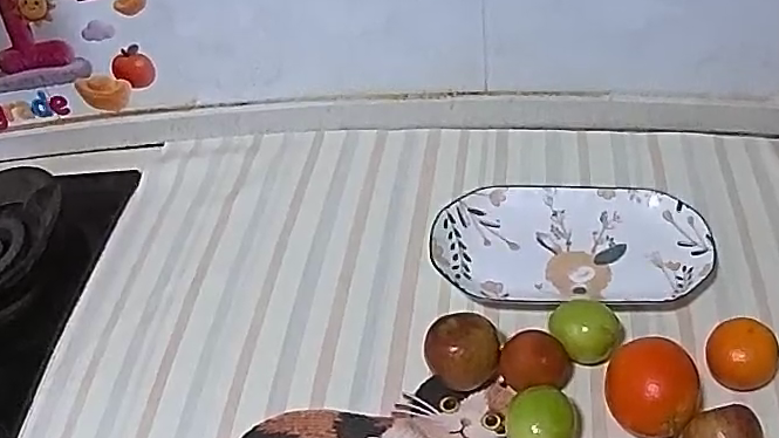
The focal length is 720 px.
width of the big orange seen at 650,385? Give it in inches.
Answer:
3.1 inches
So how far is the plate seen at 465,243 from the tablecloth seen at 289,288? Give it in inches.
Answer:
7.1 inches
